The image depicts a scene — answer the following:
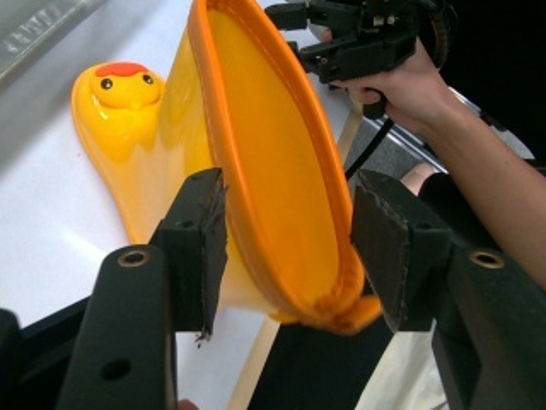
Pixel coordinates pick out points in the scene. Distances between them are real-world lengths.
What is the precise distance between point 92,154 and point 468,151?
350 mm

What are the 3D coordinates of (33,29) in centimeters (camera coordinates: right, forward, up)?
(-19.2, 29.1, 14.0)

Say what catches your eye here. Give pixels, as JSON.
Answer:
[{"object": "boot", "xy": [278, 169]}]

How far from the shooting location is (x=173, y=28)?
0.355 meters

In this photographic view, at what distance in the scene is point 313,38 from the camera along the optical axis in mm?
429

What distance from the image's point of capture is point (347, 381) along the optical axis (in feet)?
1.188

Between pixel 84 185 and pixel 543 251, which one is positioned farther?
pixel 543 251

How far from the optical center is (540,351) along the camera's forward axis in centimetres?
5.3

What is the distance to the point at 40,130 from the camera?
278mm

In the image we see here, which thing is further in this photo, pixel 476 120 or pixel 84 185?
pixel 476 120

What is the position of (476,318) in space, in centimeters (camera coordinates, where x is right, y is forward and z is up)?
(3.4, 6.3, -1.9)

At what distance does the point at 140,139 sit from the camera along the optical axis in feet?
0.844

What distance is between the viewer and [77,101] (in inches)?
10.49

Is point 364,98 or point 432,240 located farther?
point 364,98

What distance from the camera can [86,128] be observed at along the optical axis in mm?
266

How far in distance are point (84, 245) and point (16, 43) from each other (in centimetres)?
16.7

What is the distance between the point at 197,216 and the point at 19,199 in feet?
0.792

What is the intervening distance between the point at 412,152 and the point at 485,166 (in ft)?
3.518
